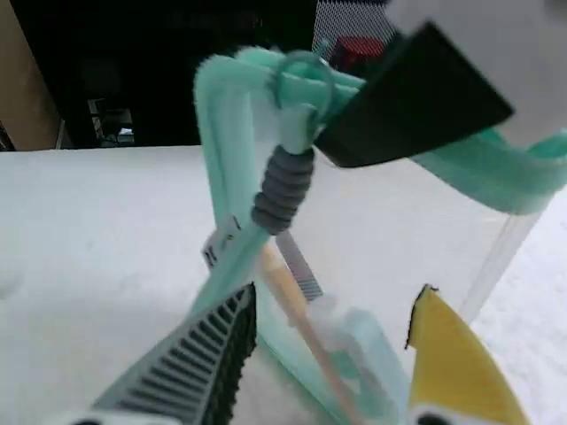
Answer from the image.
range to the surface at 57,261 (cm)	32.7
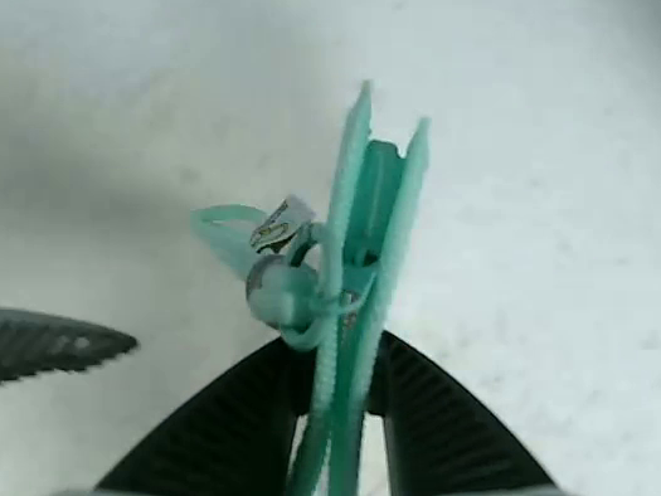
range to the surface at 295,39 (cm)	31.5
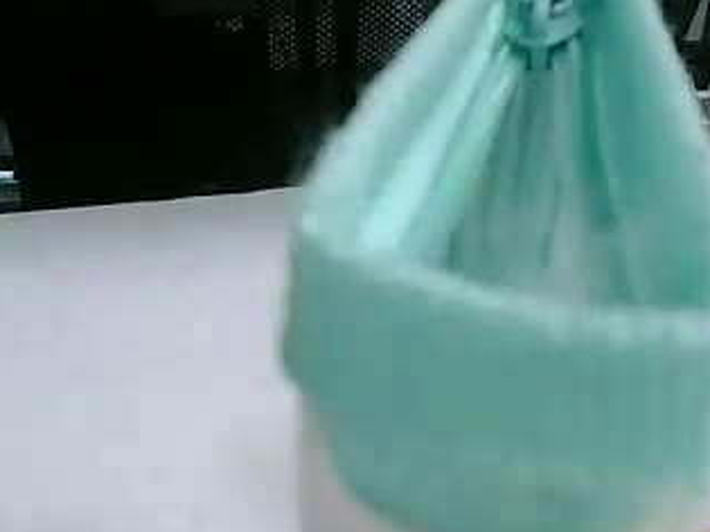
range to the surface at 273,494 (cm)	33.2
